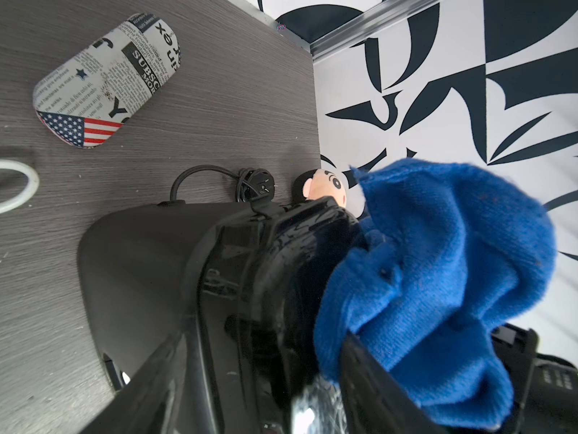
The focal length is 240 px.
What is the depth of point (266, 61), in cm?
45.4
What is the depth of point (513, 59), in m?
0.398
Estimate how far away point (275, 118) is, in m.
0.467
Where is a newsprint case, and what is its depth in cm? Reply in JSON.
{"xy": [112, 79], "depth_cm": 22.6}
